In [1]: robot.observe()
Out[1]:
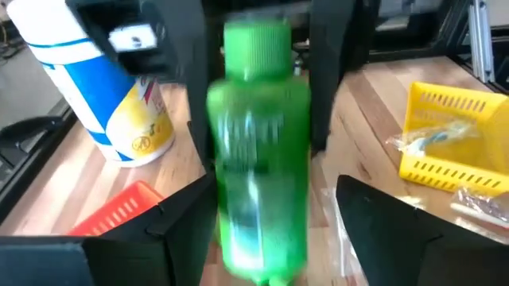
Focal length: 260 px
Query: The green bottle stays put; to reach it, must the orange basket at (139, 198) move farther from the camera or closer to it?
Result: closer
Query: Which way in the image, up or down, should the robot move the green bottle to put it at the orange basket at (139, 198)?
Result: down
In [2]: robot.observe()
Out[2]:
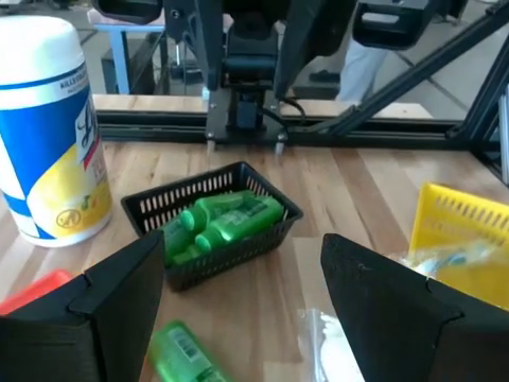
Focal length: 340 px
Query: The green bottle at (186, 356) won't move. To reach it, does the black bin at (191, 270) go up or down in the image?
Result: down
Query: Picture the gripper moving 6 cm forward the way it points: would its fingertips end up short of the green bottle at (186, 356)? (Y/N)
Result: Y.
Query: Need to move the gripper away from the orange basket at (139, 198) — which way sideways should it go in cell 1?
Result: right
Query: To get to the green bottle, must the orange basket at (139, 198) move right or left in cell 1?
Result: right
